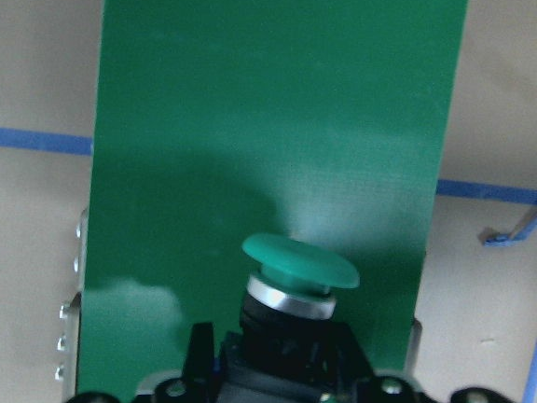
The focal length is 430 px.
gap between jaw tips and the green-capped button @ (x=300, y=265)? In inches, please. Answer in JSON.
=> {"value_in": 1.3}
